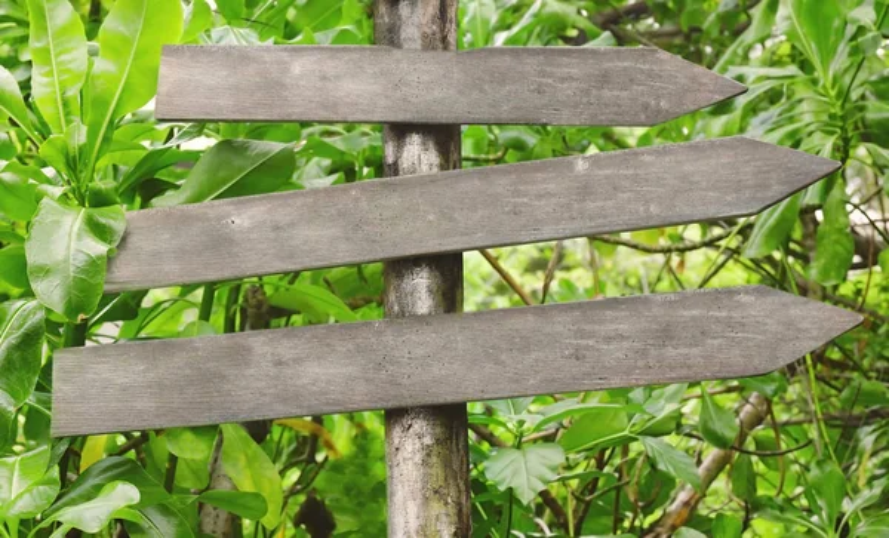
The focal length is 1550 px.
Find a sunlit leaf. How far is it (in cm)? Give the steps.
Position in the image: (234, 172)
Edge pixels: (153, 200), (292, 154)
Size in the image = sqrt((292 - 153)**2 + (200 - 154)**2) = 146 px
Actual size ~ 16.9 cm
Depth = focal length * actual size / size in the image = 1550 * 16.9 / 146 = 179.4 cm
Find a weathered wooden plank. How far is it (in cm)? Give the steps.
Position in the image: (437, 357)
Edge pixels: (58, 393), (858, 322)
Size in the image = sqrt((858 - 58)**2 + (393 - 322)**2) = 803 px
Actual size ~ 84.4 cm
Depth = focal length * actual size / size in the image = 1550 * 84.4 / 803 = 162.9 cm
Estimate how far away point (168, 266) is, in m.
1.637
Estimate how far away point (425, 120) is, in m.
1.661
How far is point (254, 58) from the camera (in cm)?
166.3
